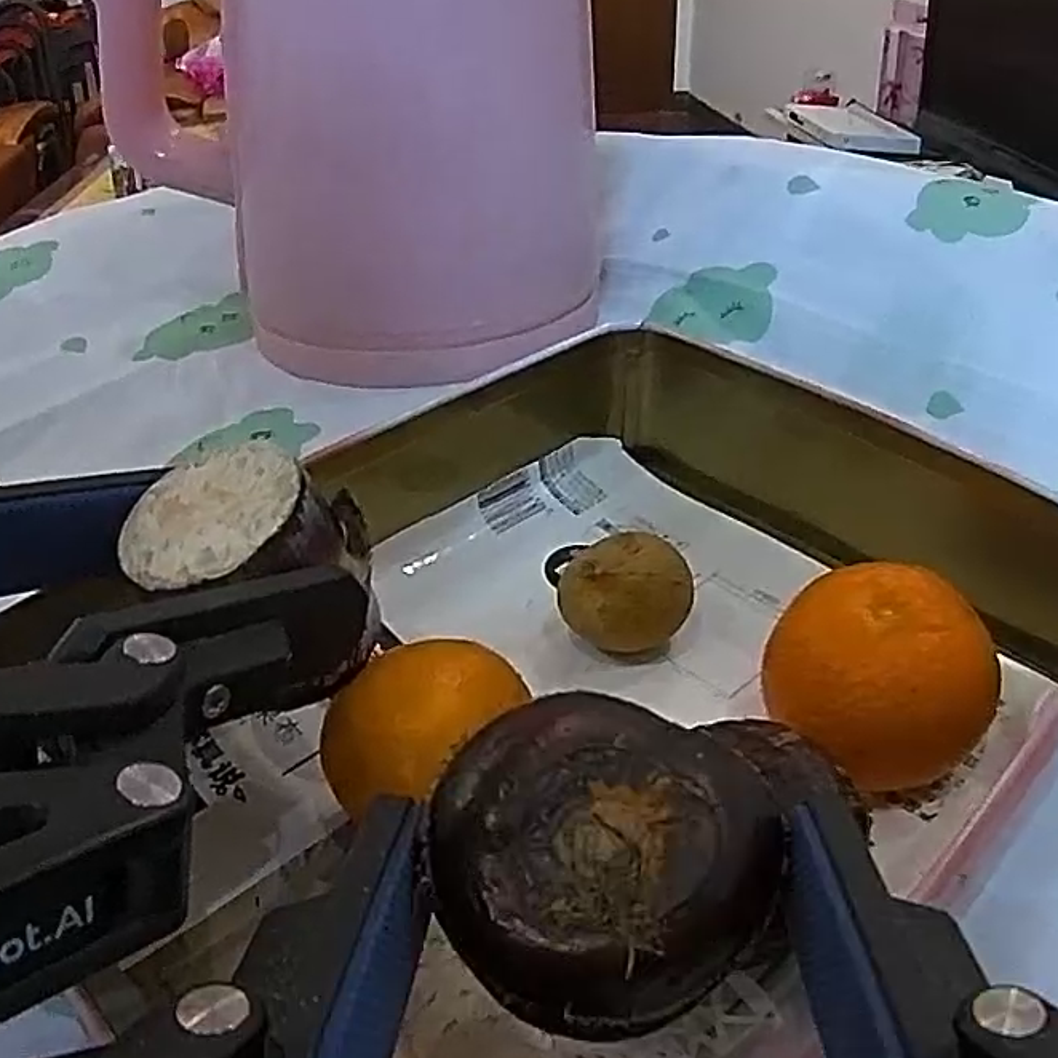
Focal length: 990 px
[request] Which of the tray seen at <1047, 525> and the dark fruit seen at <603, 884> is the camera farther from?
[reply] tray
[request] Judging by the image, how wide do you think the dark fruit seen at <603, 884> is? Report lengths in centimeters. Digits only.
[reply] 4
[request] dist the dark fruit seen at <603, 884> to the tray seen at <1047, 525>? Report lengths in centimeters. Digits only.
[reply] 14
